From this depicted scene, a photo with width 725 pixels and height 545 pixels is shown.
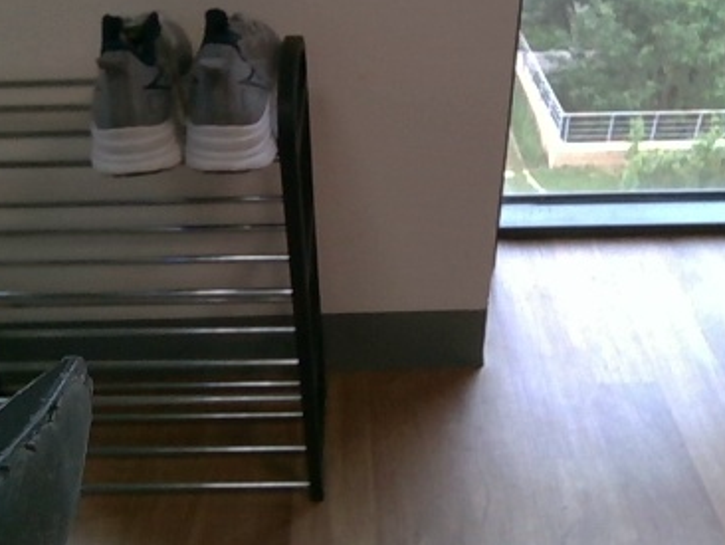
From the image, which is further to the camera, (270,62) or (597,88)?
(597,88)

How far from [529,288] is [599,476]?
0.381 m

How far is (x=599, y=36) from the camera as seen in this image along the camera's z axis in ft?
4.041

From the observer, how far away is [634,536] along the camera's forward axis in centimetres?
95.5

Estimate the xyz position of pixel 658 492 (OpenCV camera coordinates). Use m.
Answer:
(0.367, 0.271, 1.001)

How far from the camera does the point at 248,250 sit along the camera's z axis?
91.6cm

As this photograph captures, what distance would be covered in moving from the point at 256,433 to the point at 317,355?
224mm

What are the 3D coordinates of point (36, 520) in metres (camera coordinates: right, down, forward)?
(-0.035, 0.026, 0.086)

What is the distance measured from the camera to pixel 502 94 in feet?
2.701

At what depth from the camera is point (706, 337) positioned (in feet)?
4.012

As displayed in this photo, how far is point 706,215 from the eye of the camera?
4.689 ft

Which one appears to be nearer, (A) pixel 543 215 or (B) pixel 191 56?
(B) pixel 191 56

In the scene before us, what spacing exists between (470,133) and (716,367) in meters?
0.591

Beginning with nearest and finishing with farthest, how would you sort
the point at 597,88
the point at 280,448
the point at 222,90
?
1. the point at 222,90
2. the point at 280,448
3. the point at 597,88

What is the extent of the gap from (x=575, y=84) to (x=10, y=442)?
1.298 m

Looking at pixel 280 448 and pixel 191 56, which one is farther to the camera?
pixel 280 448

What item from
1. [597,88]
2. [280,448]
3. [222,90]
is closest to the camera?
[222,90]

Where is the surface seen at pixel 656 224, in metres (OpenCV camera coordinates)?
(0.526, -0.086, 1.412)

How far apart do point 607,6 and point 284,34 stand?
2.180 feet

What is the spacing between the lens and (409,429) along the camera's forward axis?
3.552 ft

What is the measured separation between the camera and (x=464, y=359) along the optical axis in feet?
3.709

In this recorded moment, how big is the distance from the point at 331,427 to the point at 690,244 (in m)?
0.764

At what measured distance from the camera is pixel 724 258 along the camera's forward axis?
139.0 cm
